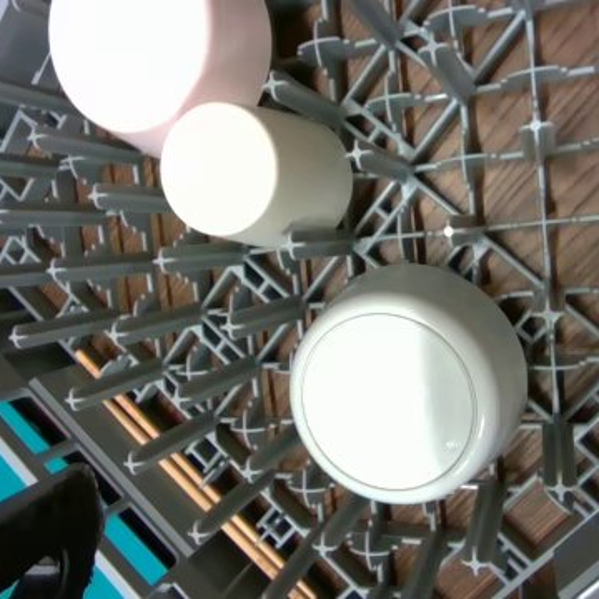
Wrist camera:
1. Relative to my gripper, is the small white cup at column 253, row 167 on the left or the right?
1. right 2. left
2
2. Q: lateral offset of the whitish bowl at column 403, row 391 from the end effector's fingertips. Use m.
right by 0.020 m
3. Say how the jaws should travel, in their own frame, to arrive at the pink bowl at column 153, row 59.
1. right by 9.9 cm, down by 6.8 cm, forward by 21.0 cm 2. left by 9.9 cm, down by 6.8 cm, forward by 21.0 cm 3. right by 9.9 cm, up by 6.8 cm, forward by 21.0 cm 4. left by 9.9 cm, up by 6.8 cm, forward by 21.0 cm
4
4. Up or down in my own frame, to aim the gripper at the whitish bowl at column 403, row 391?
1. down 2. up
1
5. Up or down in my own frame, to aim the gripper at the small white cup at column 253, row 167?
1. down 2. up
2
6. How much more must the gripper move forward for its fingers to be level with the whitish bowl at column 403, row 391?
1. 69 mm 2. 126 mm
2
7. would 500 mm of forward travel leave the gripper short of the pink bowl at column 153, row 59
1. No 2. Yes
1
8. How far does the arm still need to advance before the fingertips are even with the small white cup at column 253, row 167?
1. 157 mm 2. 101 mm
1
